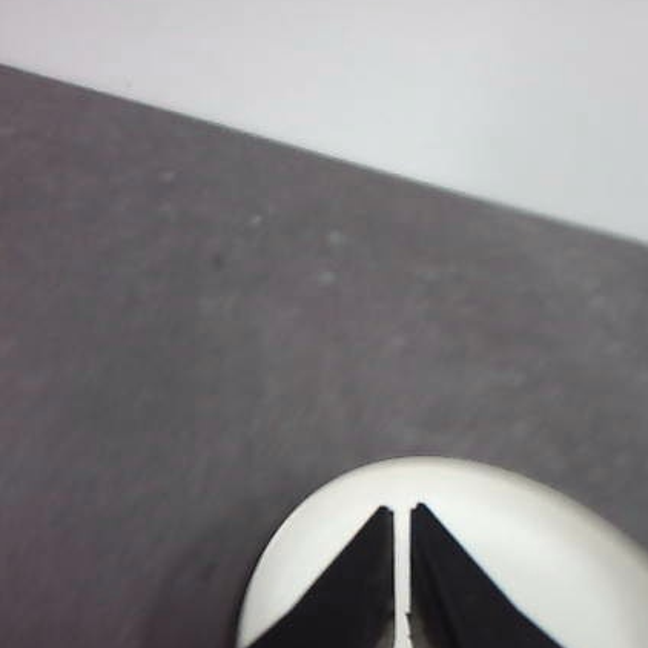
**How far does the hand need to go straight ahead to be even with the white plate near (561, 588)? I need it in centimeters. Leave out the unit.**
15.5

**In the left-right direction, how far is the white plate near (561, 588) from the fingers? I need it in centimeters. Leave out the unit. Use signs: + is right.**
+7.0

